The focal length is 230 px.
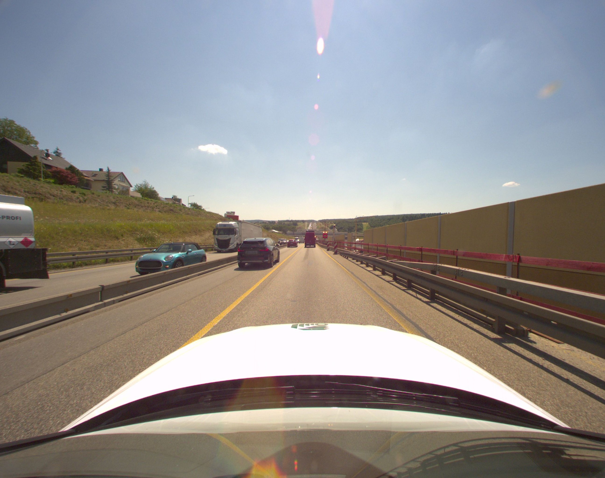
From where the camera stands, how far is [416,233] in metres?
17.0

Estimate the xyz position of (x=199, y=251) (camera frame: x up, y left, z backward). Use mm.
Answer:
(-749, 5820, -12274)

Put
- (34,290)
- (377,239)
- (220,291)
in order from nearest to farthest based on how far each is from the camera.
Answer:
(220,291), (34,290), (377,239)

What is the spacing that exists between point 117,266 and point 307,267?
11.3m

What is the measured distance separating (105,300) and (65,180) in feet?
206

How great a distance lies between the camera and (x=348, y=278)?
863 centimetres

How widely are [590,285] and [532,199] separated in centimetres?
318

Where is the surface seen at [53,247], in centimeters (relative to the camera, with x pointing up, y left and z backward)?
(-33, 886, -791)

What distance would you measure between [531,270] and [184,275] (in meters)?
12.8

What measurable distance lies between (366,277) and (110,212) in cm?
4428

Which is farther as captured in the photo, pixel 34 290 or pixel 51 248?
pixel 51 248

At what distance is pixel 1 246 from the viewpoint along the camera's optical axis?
6.49 metres

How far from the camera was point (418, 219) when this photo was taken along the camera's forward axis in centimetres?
1677

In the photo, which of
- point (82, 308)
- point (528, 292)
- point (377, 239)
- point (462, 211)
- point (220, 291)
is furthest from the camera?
point (377, 239)

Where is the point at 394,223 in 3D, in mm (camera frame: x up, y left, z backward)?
(1284, -8332, -21422)

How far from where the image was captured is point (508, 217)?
915cm

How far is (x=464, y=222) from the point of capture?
11696 millimetres

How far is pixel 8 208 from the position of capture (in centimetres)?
681

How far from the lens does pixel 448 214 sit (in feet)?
42.9

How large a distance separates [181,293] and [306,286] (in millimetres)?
3645

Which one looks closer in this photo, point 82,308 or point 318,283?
point 82,308

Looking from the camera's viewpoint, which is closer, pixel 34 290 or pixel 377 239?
pixel 34 290

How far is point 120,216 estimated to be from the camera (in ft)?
119
